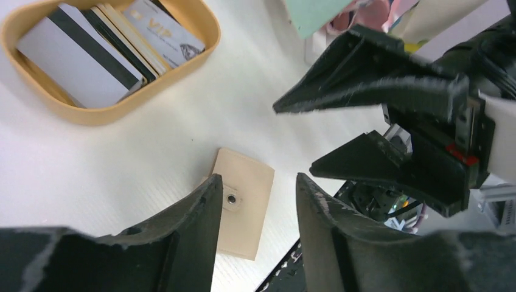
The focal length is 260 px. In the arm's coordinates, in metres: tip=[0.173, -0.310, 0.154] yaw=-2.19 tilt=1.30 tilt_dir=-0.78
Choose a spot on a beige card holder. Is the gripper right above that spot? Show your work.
Beige card holder: at (247, 176)
Spot straight below the gripper: (187, 210)
Offset right in the picture: about 0.058 m
Offset up in the picture: about 0.039 m
Picture right, in the arm's axes = (cos(yaw), sin(yaw)) = (cos(-2.19), sin(-2.19)) = (-0.580, -0.814)
Picture up, in the arm's axes = (-sin(yaw), cos(yaw)) = (0.814, -0.580)
Move = offset right * picture right + offset up * picture up = 0.058 * (-0.580, -0.814) + 0.039 * (0.814, -0.580) = (-0.002, -0.070) m
Goal = tip + move = (0.173, -0.310) + (-0.002, -0.070) = (0.171, -0.380) m
Distance to move = sqrt((-0.002)^2 + (-0.070)^2) = 0.070 m
Lined up (within 0.02 m)? 0.070 >= 0.02, so no
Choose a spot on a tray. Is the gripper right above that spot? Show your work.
Tray: at (190, 11)
Spot straight below the gripper: (187, 210)
Offset right in the picture: about -0.026 m
Offset up in the picture: about 0.226 m
Picture right, in the arm's axes = (cos(yaw), sin(yaw)) = (cos(-2.19), sin(-2.19)) = (-0.580, -0.814)
Picture up, in the arm's axes = (-sin(yaw), cos(yaw)) = (0.814, -0.580)
Move = offset right * picture right + offset up * picture up = -0.026 * (-0.580, -0.814) + 0.226 * (0.814, -0.580) = (0.199, -0.110) m
Goal = tip + move = (0.173, -0.310) + (0.199, -0.110) = (0.372, -0.420) m
Distance to move = sqrt(0.199^2 + (-0.110)^2) = 0.227 m
Lined up (within 0.02 m)? 0.227 >= 0.02, so no
